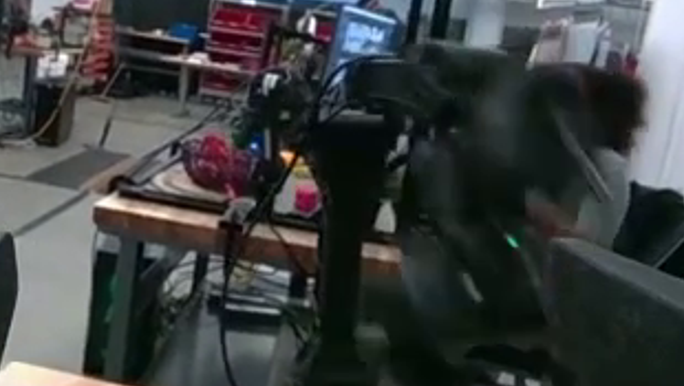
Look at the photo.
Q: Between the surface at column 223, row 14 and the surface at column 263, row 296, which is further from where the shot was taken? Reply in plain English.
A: The more distant is the surface at column 223, row 14.
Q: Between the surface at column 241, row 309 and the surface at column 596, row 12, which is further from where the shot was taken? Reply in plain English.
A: The more distant is the surface at column 596, row 12.
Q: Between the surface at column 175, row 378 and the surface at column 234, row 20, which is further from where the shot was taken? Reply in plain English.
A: The more distant is the surface at column 234, row 20.
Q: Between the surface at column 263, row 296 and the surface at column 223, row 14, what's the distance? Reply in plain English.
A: 10.5 feet
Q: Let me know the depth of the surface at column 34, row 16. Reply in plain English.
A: The surface at column 34, row 16 sits about 17.3 feet away.
